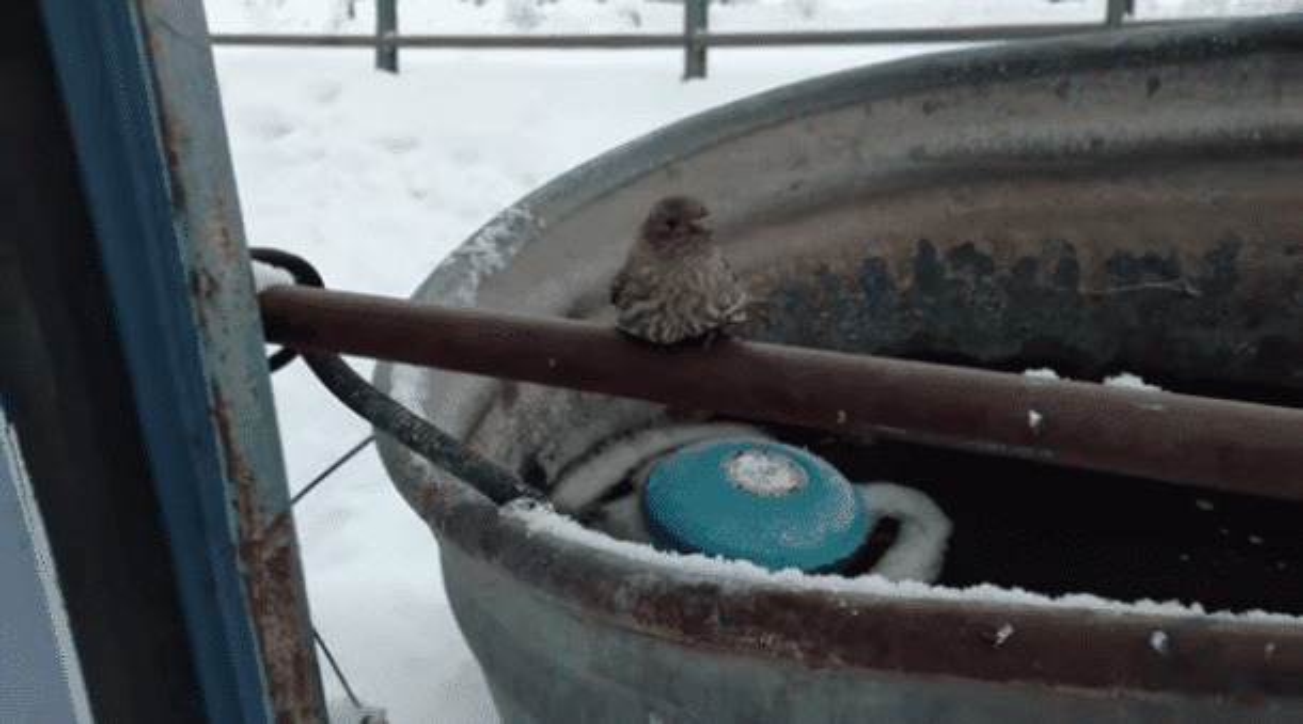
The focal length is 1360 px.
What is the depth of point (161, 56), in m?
0.605
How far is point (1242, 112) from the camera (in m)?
1.301
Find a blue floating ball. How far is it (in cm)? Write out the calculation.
Location: (755, 505)
Edge pixels: (644, 488), (872, 524)
Span in pixels = √((872 − 644)² + (524 − 488)²) = 231 px
Real span ≈ 19.1 cm
Distance = focal length × real span ÷ span in pixels = 1360 × 19.1 ÷ 231 = 112.5 cm
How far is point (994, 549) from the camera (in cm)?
129.7
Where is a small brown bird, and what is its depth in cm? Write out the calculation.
Location: (676, 278)
Edge pixels: (673, 342), (678, 197)
Span in pixels = √((678 − 673)² + (342 − 197)²) = 145 px
Real span ≈ 8.5 cm
Distance = focal length × real span ÷ span in pixels = 1360 × 8.5 ÷ 145 = 79.7 cm
